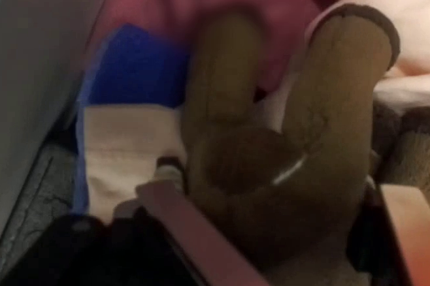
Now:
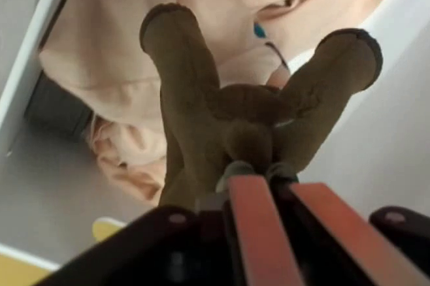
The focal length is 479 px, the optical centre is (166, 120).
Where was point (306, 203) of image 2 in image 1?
on the gripper
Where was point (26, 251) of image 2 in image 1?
out of view
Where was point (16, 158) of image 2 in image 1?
out of view
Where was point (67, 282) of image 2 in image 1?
on the gripper
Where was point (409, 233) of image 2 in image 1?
on the gripper
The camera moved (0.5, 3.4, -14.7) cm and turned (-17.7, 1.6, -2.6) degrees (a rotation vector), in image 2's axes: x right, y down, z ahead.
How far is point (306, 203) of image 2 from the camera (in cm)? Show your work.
Same point in image 1: it moves with the camera, so can't triangulate
Depth by eye: about 13.0 cm
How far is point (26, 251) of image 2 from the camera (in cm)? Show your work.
Same point in image 1: out of view, so can't triangulate
Depth by eye: about 33.1 cm
